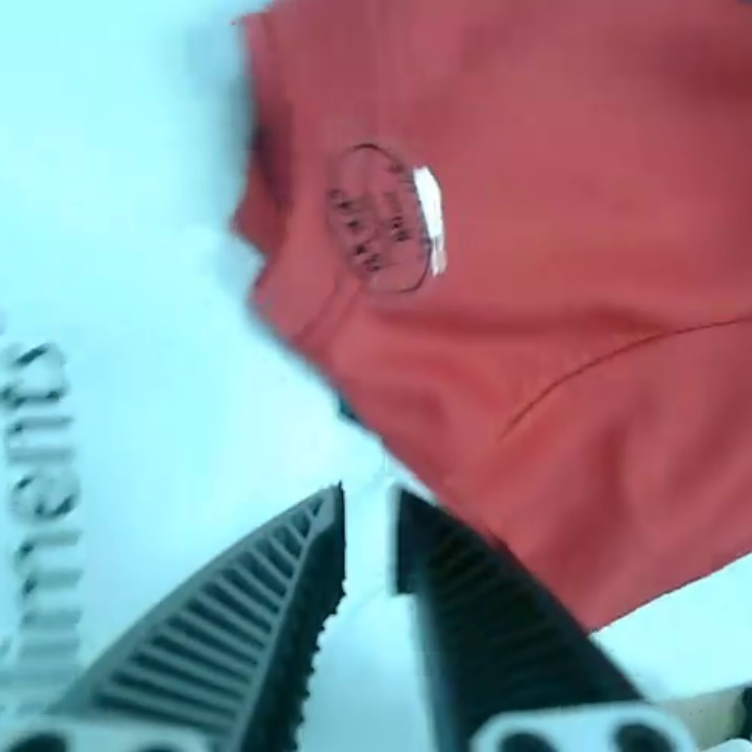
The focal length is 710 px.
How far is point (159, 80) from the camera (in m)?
0.181
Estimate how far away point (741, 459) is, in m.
0.219
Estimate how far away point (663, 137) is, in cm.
18.5
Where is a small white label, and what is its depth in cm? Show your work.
Position in the image: (428, 220)
Opposite edges: (423, 166), (443, 269)
Size in the image = √((443 − 423)² + (269 − 166)²) = 105 px
Real size ≈ 2.8 cm
Distance from the camera = focal length × real size ÷ size in the image = 710 × 2.8 ÷ 105 = 18.9 cm
